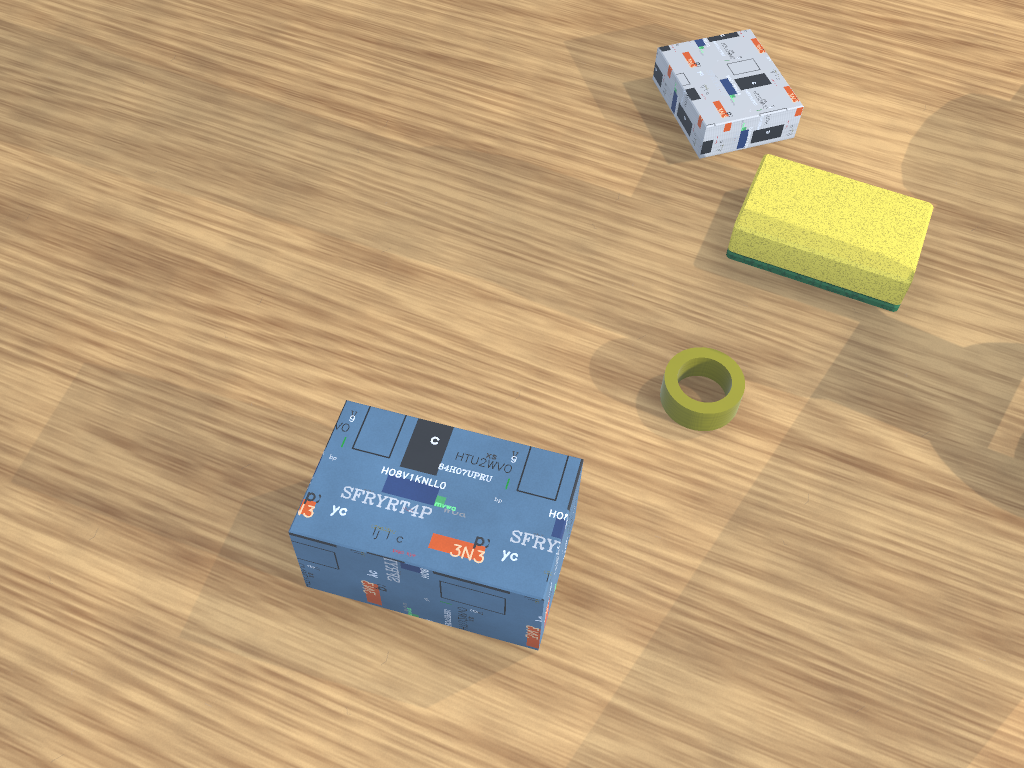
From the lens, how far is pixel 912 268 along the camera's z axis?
66.8cm

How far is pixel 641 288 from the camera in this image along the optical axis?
0.695m

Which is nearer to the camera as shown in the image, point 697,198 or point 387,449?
point 387,449

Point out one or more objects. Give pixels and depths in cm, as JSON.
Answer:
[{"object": "box", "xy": [438, 523], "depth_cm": 52.4}]

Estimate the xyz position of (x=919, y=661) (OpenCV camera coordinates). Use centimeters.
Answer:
(21.0, 14.3, 55.9)

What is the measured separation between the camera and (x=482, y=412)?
0.639 m

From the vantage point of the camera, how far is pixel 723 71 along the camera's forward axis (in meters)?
0.770

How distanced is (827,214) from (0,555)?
0.529m

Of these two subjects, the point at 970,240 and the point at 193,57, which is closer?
the point at 970,240

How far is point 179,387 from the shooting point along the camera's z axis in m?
0.645

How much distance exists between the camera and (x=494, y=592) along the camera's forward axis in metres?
0.512

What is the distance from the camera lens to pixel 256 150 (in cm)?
75.8

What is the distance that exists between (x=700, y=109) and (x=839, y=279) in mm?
159

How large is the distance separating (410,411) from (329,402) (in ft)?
0.159

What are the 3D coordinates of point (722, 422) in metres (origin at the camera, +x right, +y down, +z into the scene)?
(0.123, 0.022, 0.632)

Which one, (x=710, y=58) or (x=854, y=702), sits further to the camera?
(x=710, y=58)

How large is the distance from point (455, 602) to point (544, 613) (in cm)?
4.4

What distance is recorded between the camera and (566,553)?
589mm
